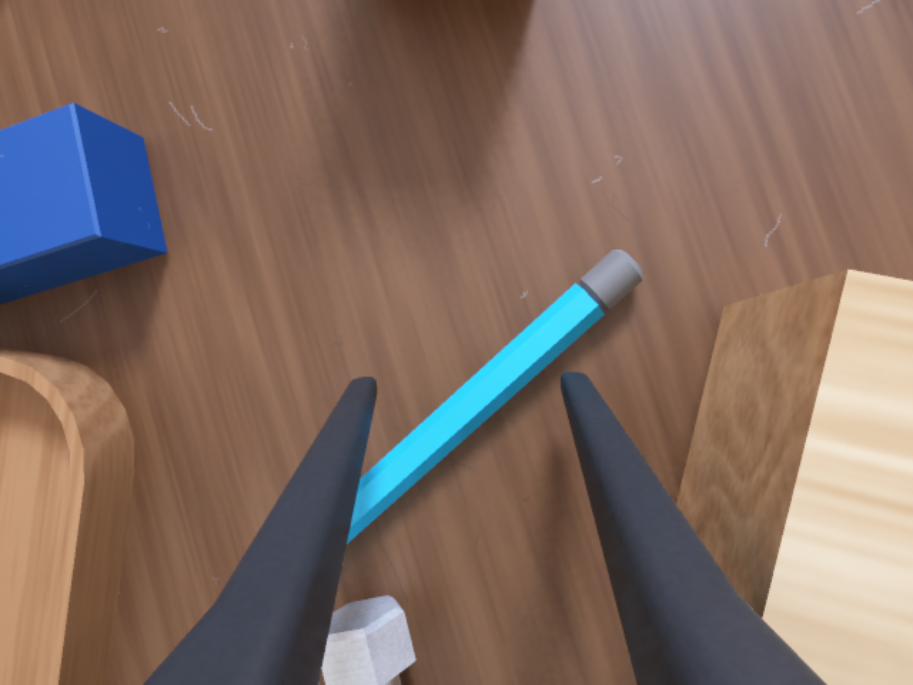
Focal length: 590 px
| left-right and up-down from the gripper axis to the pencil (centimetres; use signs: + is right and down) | [0.5, 0.3] |
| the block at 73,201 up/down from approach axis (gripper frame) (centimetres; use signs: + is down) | -2.5 |
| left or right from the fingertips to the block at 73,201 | left |
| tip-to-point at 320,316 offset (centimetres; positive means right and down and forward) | [-2.9, -0.2, 2.2] |
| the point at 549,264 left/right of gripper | right |
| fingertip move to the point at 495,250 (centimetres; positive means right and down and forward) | [0.5, -1.6, 2.2] |
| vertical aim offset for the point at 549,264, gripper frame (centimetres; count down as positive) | -1.4 |
